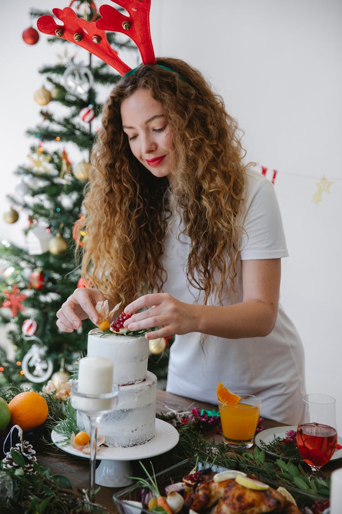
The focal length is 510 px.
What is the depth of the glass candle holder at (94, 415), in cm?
84.7
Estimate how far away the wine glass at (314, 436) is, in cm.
108.0
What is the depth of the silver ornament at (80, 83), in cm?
265.6
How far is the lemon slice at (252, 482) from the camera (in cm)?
82.8
